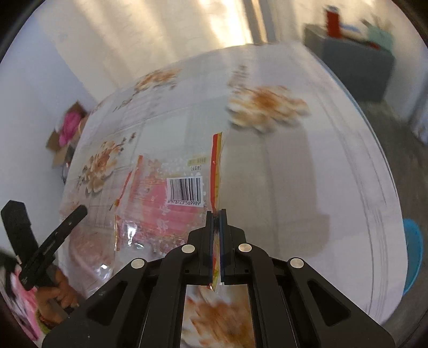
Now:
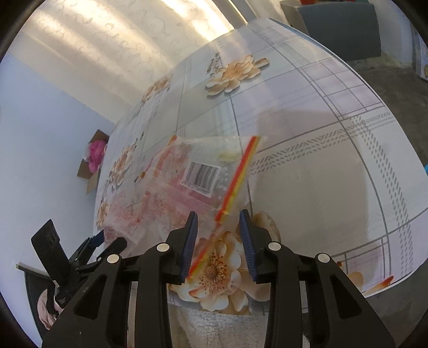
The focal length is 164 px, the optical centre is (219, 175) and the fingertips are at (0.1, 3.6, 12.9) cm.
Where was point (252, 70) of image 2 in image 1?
[288, 110]
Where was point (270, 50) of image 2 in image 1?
[307, 90]
